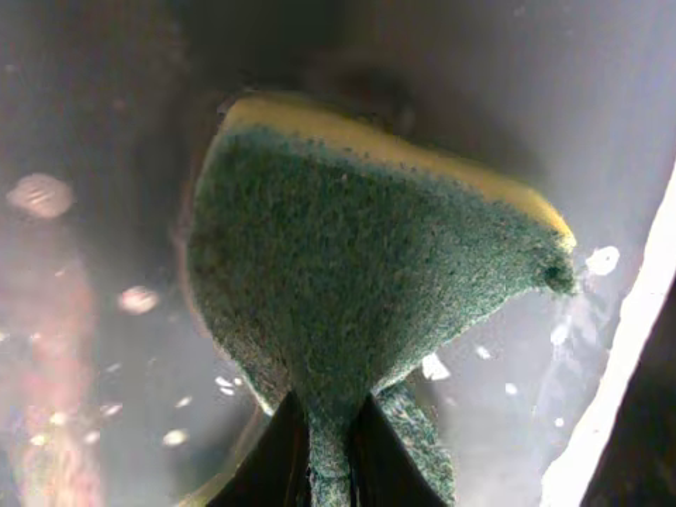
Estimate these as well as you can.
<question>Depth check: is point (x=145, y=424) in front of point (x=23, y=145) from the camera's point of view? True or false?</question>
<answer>False</answer>
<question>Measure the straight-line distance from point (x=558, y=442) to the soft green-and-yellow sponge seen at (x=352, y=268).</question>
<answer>91 millimeters</answer>
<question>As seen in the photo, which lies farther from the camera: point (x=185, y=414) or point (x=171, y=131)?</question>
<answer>Point (x=185, y=414)</answer>
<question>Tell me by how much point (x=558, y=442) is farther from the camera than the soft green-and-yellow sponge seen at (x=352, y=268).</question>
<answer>47 millimeters</answer>
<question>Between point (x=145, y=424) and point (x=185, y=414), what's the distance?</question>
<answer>10 millimeters</answer>
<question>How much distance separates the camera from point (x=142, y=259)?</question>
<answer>90 millimeters</answer>
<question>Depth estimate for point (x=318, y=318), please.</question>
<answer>83 millimeters</answer>
